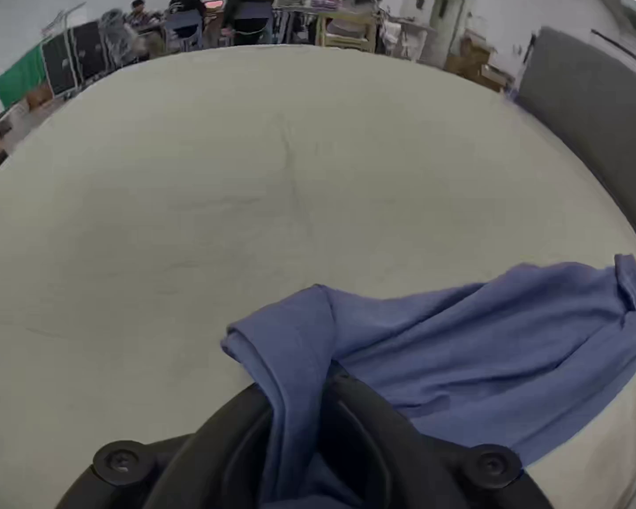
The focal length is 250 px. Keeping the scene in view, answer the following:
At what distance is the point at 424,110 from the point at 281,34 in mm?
3077

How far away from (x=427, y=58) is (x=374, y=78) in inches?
256.15

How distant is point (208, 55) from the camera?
69.8 centimetres

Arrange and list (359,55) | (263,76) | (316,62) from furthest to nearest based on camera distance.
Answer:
(359,55) → (316,62) → (263,76)

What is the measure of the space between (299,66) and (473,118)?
0.47m

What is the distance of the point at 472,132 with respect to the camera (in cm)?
41.2

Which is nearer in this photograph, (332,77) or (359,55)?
(332,77)

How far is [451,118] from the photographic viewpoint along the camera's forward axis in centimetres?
43.7

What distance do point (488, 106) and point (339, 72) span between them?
0.52m

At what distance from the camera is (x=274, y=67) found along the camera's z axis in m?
0.54

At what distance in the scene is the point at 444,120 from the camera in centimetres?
41.9

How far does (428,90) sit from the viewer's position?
1.838ft

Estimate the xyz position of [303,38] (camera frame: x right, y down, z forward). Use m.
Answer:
(-0.200, -3.557, 3.123)

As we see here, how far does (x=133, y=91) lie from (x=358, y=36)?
2.54 meters

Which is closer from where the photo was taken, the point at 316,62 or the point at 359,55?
the point at 316,62

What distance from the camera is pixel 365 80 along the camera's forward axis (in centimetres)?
51.8

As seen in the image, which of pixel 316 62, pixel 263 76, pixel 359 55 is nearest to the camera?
pixel 263 76

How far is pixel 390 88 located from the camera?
0.50m

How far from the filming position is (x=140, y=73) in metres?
0.60

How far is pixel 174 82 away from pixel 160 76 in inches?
6.87

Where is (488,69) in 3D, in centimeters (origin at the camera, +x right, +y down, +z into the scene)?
(335.4, -357.8, 326.5)

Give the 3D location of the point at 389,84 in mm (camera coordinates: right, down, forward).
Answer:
(186, -433, 530)
